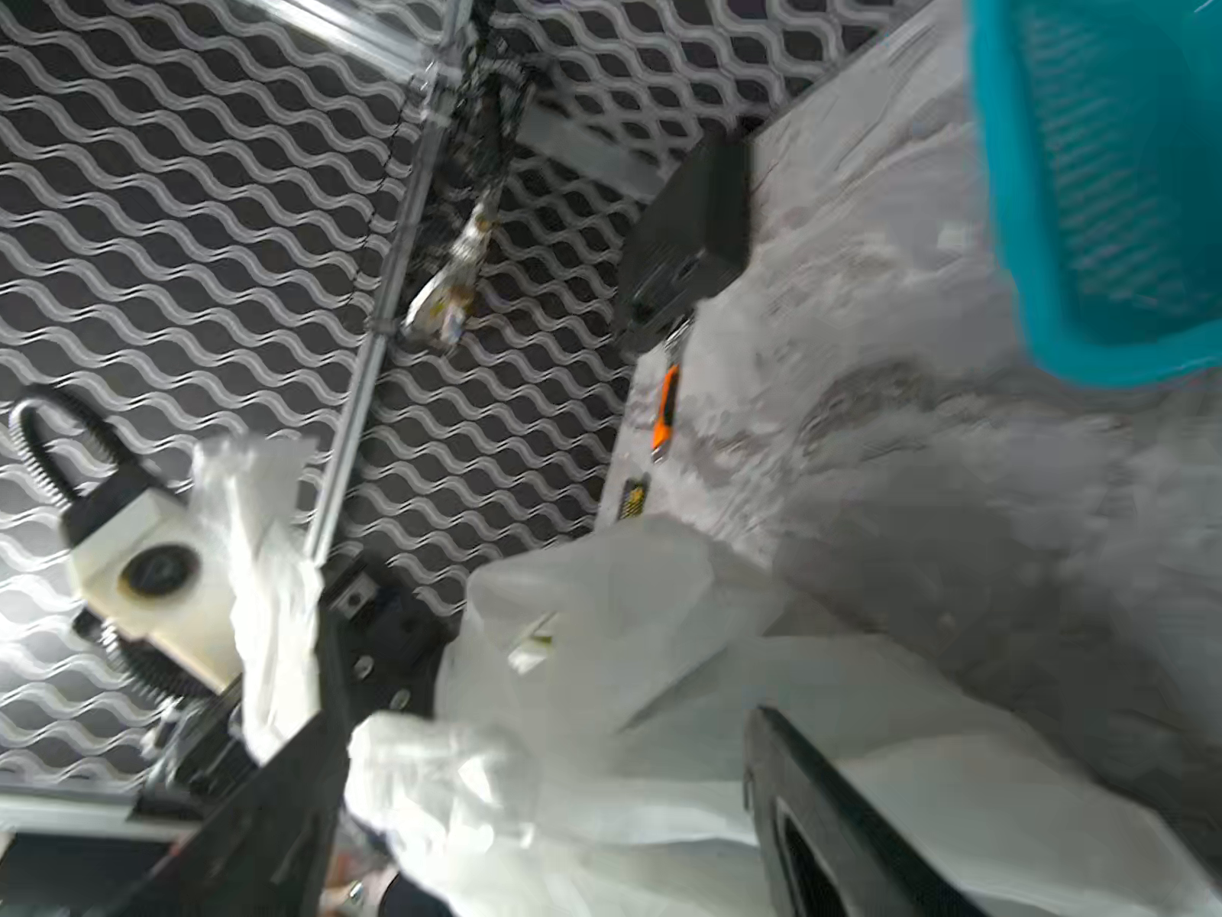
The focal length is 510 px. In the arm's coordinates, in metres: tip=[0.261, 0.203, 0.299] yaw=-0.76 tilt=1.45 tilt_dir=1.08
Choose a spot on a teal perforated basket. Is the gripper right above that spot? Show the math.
Teal perforated basket: at (1138, 100)
Spot straight below the gripper: (1133, 851)
Offset right in the image ≈ 0.163 m
Offset up in the image ≈ 0.277 m
Image right, in the arm's axes = (cos(yaw), sin(yaw)) = (cos(-0.76), sin(-0.76)) = (0.725, -0.689)
Image up, in the arm's axes = (-sin(yaw), cos(yaw)) = (0.689, 0.725)
Move = offset right * image right + offset up * image up = 0.163 * (0.725, -0.689) + 0.277 * (0.689, 0.725) = (0.309, 0.089) m
Goal = tip + move = (0.261, 0.203) + (0.309, 0.089) = (0.570, 0.292) m
Distance to move = sqrt(0.309^2 + 0.089^2) = 0.322 m
Lined up (within 0.02 m)? 0.322 >= 0.02, so no
